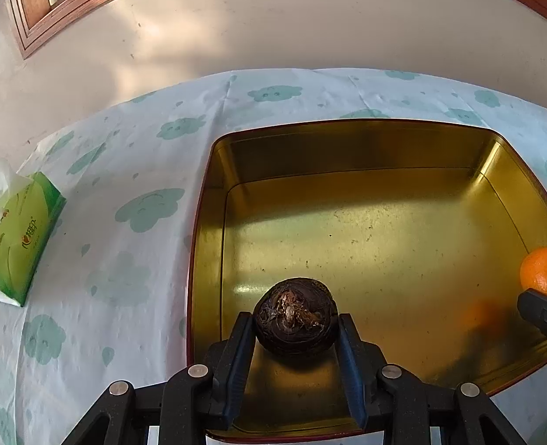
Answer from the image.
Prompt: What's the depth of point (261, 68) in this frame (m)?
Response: about 0.476 m

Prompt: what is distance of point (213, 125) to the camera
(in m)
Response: about 0.281 m

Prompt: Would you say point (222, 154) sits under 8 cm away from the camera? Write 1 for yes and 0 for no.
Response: 0

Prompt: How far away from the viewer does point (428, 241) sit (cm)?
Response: about 16.4 cm

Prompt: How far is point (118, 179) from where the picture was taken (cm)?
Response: about 25.2 cm

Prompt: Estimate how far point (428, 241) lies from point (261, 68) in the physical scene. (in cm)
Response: about 46.6 cm

